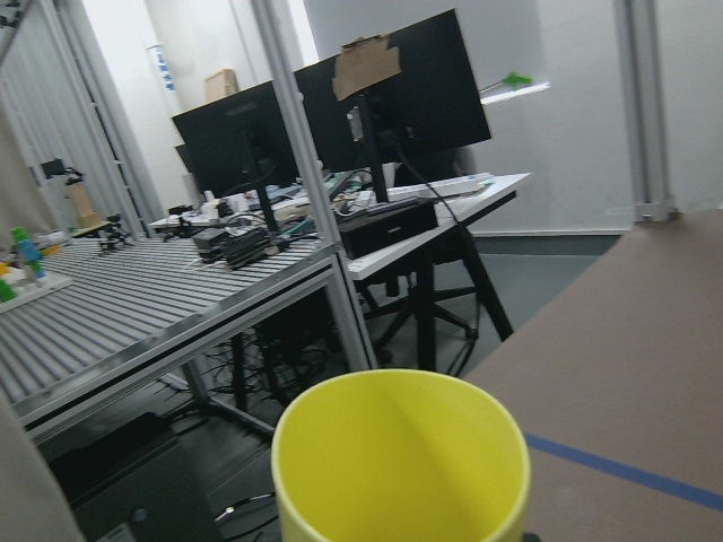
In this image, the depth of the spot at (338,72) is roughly 1328 mm.
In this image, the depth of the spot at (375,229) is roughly 1178 mm.
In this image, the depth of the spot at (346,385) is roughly 171 mm.
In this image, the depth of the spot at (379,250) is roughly 1191 mm.
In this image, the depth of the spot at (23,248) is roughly 1393 mm.
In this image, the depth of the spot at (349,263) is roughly 1142 mm.
